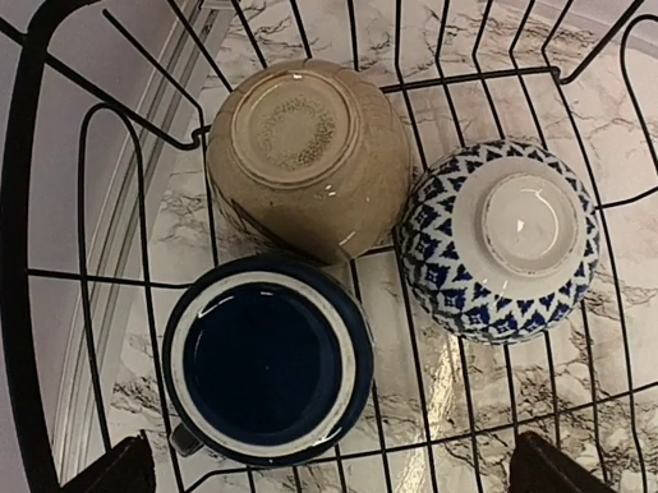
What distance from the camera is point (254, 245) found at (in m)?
0.272

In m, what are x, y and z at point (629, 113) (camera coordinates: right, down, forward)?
(0.226, -0.099, 0.259)

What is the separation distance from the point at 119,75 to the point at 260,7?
4.84 inches

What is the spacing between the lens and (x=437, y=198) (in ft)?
0.668

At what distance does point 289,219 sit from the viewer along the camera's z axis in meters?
0.195

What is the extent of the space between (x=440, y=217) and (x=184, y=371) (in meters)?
0.132

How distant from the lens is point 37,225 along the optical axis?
249 millimetres

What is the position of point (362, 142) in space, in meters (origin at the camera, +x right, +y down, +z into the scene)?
(0.015, -0.046, 0.188)

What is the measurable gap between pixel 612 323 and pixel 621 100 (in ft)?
0.544

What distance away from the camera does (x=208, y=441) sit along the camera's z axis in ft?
0.490

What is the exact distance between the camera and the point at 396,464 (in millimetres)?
244

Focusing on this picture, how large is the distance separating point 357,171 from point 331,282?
5.7cm

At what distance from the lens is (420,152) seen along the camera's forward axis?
26.9 centimetres

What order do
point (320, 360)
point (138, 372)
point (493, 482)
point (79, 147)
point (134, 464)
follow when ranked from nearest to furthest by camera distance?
point (134, 464), point (320, 360), point (79, 147), point (493, 482), point (138, 372)

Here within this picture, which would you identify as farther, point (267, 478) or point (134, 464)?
point (267, 478)

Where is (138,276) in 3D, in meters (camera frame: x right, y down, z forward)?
(-0.136, 0.022, 0.287)

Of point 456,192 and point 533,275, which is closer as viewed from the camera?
point 533,275

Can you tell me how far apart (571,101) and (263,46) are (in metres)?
0.230

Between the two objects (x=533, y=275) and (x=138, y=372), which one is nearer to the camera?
(x=533, y=275)

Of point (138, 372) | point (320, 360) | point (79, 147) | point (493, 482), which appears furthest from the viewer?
point (138, 372)

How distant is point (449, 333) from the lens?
0.253 m

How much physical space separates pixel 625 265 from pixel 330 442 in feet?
0.757

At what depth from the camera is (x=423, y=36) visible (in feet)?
0.928
